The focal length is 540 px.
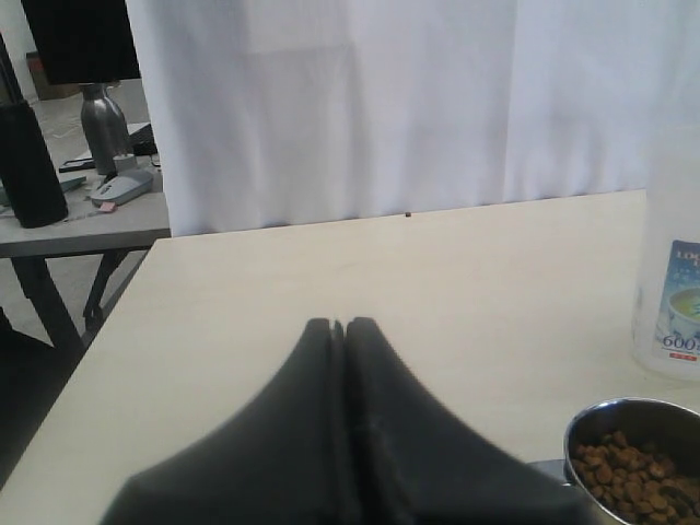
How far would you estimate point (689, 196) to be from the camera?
0.333 m

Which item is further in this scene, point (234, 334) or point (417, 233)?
point (417, 233)

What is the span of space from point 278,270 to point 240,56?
23.8 centimetres

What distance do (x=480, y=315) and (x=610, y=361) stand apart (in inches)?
4.30

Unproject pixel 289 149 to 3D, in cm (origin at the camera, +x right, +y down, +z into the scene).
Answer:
(-7.0, -10.6, 64.3)

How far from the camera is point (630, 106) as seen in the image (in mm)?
648

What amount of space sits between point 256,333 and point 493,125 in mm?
371

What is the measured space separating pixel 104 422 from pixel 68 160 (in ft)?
2.866

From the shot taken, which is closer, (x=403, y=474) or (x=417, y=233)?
(x=403, y=474)

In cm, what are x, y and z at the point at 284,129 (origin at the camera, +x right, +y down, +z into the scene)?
(-7.3, -12.7, 63.1)

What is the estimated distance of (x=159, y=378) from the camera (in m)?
0.449

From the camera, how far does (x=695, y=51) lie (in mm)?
625

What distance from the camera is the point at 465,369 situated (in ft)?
1.386

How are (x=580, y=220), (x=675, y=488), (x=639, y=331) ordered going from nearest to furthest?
(x=675, y=488) → (x=639, y=331) → (x=580, y=220)

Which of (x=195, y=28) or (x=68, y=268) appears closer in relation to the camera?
(x=195, y=28)

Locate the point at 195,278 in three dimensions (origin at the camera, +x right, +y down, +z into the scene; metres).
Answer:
(-0.168, 0.045, 0.596)

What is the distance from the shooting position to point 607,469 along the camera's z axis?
0.866 ft

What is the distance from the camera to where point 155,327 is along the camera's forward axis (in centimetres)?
51.8

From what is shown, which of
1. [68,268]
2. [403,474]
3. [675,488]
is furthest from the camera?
[68,268]

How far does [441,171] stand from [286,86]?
21.3cm

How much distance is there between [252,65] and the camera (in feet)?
1.958

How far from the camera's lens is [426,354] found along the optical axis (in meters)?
0.442

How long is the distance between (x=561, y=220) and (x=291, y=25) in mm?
377
